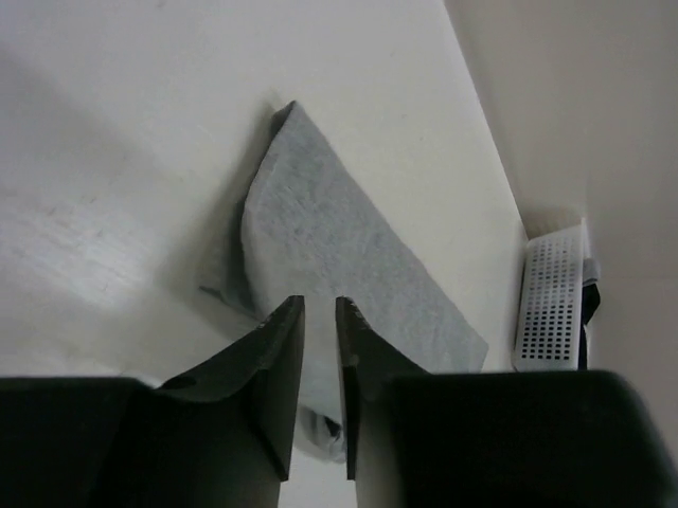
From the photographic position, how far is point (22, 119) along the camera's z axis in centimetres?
15.5

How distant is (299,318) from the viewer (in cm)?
12.8

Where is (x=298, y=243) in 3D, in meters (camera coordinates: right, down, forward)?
(-0.020, -0.010, 0.257)

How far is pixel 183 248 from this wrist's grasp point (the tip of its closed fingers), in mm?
95

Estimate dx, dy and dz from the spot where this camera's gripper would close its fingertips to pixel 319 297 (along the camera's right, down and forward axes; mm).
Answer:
(-3, 8, 120)

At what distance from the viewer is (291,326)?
111 mm

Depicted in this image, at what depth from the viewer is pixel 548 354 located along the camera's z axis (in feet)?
2.25

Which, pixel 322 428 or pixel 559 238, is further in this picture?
pixel 559 238

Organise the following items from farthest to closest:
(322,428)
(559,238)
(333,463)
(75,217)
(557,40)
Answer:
(559,238) > (557,40) > (333,463) > (322,428) > (75,217)

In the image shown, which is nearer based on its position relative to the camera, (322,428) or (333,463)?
(322,428)

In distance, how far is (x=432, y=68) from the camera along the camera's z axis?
46.3 centimetres

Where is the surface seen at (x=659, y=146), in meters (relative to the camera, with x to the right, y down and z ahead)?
(0.489, -0.169, 0.608)

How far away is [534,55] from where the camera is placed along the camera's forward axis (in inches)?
21.87

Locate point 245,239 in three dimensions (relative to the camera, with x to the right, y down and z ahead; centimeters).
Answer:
(-4.9, -1.2, 23.5)

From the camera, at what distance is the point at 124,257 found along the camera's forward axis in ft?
0.61

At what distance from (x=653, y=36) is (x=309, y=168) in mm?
496

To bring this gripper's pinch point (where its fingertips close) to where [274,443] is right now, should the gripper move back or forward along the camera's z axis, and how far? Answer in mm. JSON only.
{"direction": "back", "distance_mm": 71}

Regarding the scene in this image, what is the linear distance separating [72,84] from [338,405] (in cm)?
22.7

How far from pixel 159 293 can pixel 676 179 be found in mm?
784

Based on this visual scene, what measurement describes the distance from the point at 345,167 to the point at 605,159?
0.56m

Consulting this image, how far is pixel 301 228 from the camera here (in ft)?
0.86

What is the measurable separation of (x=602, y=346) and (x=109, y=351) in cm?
97.2

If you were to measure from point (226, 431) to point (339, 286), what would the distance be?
9.36 inches

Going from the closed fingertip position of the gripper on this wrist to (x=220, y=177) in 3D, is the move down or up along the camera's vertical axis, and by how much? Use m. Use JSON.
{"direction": "up", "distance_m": 0.062}

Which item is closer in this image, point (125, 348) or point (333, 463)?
point (125, 348)

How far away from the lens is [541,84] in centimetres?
58.7

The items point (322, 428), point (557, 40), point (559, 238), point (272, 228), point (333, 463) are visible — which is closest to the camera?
point (272, 228)
